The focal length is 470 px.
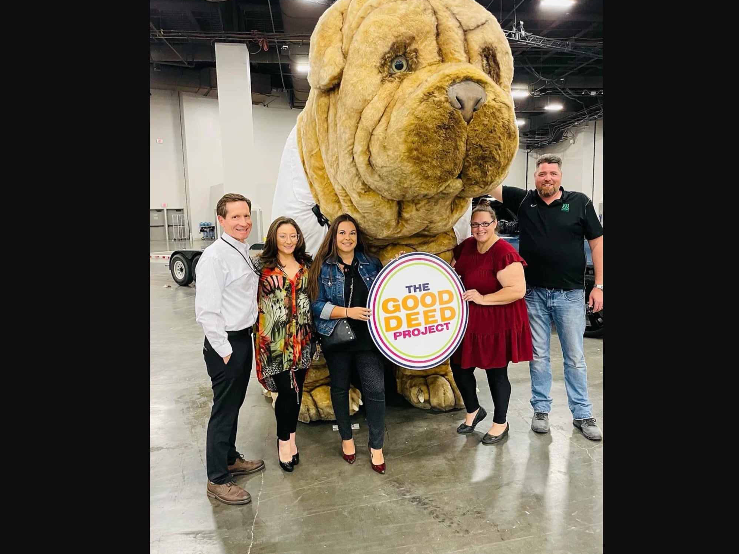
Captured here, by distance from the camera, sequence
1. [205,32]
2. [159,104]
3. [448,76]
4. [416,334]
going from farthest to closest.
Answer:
[159,104]
[205,32]
[416,334]
[448,76]

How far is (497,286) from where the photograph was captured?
252 centimetres

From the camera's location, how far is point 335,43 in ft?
7.59

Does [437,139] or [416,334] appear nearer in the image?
[437,139]

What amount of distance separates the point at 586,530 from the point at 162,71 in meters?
14.5

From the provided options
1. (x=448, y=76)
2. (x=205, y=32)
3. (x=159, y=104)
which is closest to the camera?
(x=448, y=76)

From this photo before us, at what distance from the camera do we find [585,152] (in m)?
16.3

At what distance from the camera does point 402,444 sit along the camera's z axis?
2681mm

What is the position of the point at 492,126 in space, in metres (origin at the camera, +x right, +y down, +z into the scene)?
(0.54, -0.66, 2.05)

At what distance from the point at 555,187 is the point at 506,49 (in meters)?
0.82

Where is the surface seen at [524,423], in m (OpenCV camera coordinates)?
(0.99, 0.93, 2.97)

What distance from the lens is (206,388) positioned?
3.77 metres

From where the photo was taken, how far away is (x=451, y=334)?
8.09ft

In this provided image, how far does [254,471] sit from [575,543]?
1.55 metres

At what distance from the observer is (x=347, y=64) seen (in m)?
2.22

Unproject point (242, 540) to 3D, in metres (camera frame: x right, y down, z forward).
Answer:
(-0.52, 1.08, 1.93)

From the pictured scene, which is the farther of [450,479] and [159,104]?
[159,104]

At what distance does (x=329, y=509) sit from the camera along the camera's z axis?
2105 millimetres

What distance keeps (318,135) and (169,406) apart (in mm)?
2238

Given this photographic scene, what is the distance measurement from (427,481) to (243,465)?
0.96 metres

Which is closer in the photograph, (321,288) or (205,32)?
(321,288)

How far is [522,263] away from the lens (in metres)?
2.50

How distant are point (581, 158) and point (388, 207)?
16.5 metres
